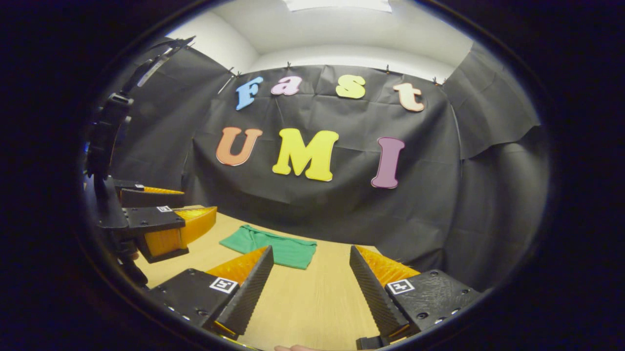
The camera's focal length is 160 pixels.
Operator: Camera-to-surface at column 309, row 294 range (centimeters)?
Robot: The depth is 30.5 centimetres.
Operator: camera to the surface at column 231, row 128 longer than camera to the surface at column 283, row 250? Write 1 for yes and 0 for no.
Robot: 1
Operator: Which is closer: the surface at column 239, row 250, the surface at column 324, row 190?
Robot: That would be the surface at column 239, row 250.
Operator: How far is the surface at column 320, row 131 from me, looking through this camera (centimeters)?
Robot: Roughly 85.7 centimetres.
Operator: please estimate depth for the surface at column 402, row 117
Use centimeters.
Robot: The surface at column 402, row 117 sits about 76.8 centimetres away.
